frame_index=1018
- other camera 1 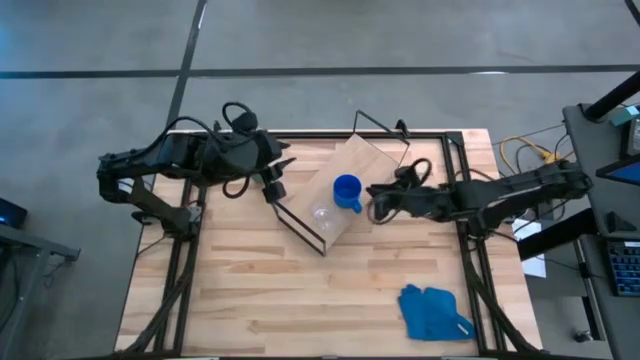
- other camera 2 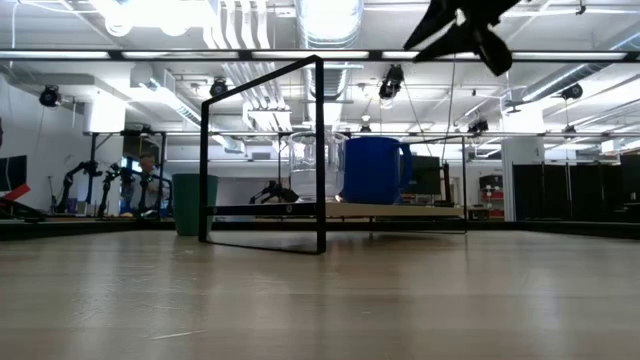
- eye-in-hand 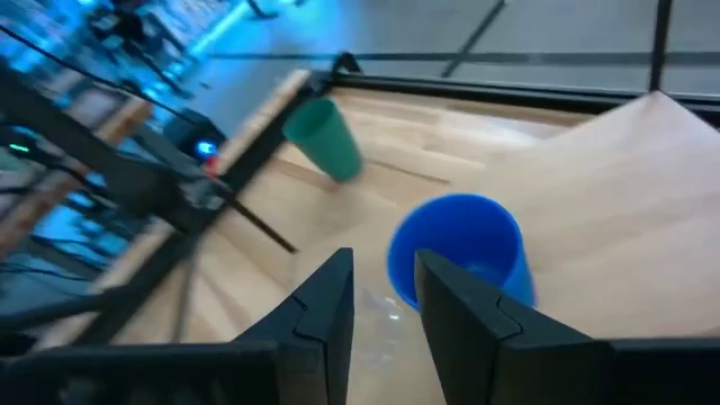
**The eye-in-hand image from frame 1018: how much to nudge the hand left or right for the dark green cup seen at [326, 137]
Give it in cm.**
5.2cm left

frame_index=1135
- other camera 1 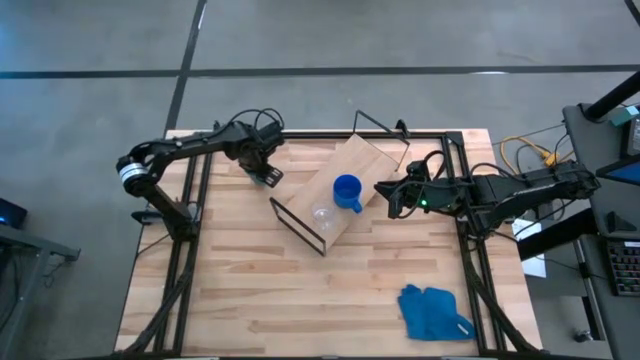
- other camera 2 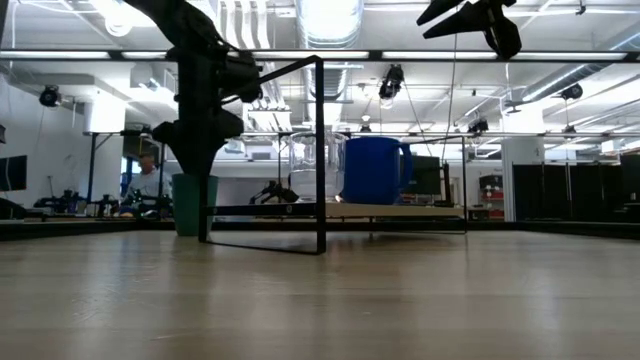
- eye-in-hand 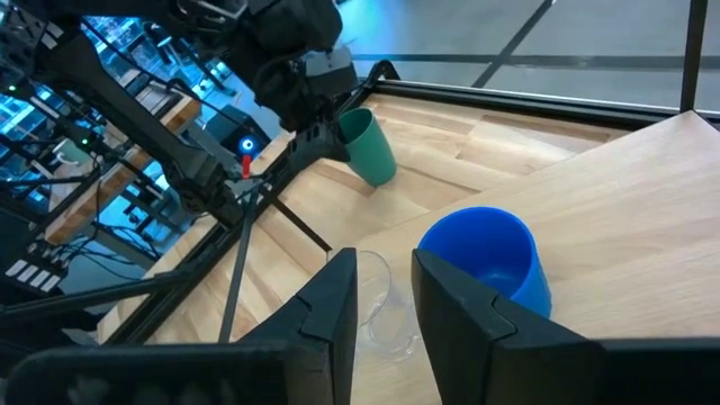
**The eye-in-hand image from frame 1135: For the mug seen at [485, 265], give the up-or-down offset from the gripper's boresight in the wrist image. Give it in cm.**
10.5cm down

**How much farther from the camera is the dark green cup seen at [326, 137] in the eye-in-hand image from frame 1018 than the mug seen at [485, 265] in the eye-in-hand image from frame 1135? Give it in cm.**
15.3cm

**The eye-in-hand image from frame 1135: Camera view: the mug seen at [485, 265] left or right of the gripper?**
Right

